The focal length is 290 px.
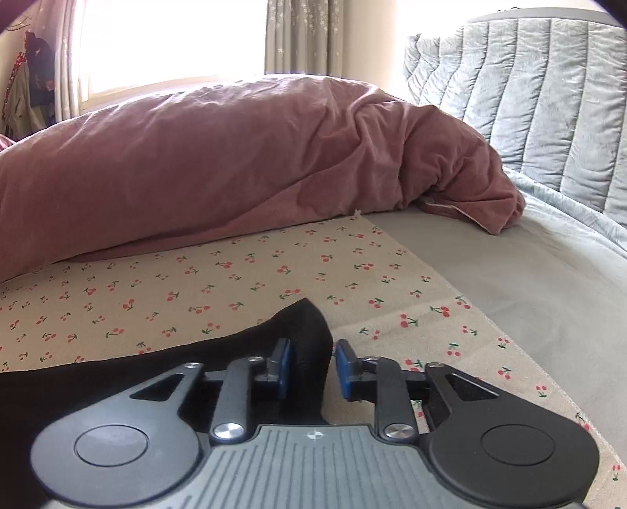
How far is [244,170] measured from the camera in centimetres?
31.5

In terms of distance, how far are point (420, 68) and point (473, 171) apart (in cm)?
95.0

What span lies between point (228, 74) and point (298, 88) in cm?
175.0

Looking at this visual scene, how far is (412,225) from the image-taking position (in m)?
0.37

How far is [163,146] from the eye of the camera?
0.877 feet

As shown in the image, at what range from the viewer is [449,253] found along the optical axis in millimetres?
305

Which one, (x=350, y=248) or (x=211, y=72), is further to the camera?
(x=211, y=72)

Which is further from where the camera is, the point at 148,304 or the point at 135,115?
the point at 135,115

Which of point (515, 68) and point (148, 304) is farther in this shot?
point (515, 68)

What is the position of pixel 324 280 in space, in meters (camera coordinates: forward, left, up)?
(0.254, -0.007, -0.002)

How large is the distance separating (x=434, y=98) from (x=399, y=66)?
1.226 feet

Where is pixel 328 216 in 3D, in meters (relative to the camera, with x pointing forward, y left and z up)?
(0.369, -0.015, 0.078)

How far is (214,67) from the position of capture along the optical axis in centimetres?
154.1

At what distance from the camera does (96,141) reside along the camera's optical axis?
0.767ft

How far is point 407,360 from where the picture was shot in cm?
17.7

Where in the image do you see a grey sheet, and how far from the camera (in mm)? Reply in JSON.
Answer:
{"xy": [528, 282], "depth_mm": 259}

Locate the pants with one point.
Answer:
(306, 336)

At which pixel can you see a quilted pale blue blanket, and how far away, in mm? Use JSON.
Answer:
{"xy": [528, 98], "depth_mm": 525}

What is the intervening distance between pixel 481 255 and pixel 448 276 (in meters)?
0.08

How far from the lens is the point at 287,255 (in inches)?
11.59
